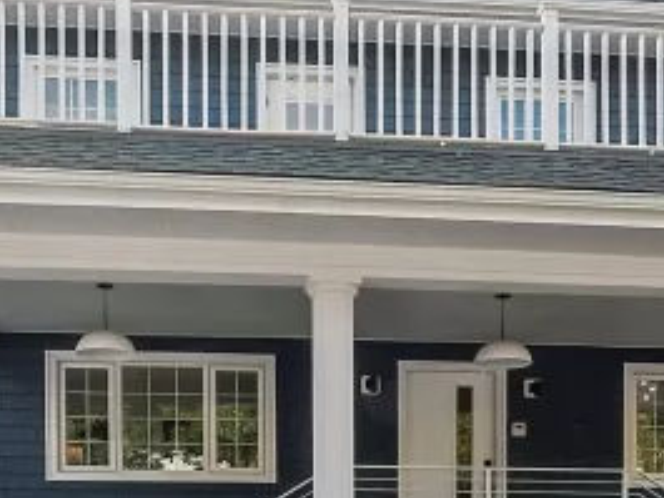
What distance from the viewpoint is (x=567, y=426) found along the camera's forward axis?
1238cm

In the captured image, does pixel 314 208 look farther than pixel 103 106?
No

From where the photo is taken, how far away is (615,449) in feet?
40.7

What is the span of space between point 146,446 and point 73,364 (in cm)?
105

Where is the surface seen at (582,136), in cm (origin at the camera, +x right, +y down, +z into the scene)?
(233, -105, 1146)

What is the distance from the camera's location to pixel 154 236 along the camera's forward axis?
7757mm

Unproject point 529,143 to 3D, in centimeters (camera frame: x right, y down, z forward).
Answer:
(140, -75, 873)

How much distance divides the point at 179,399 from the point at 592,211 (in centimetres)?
553

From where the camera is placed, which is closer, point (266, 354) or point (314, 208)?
point (314, 208)

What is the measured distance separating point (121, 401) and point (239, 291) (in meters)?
2.91

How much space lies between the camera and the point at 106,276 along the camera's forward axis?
790cm

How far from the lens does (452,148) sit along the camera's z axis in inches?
336

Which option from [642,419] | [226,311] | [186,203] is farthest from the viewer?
[642,419]

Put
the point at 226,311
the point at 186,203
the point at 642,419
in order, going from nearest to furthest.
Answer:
the point at 186,203
the point at 226,311
the point at 642,419

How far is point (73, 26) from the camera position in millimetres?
10685

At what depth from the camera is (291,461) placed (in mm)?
12005

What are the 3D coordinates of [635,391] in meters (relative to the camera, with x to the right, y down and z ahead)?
(3.05, 1.43, 12.53)

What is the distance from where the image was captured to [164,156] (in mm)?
7843

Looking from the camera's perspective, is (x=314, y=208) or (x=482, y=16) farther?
(x=482, y=16)

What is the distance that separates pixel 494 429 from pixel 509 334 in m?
1.20

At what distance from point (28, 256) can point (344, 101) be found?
233cm

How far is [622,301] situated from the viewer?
9892 millimetres

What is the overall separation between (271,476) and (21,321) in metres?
2.82
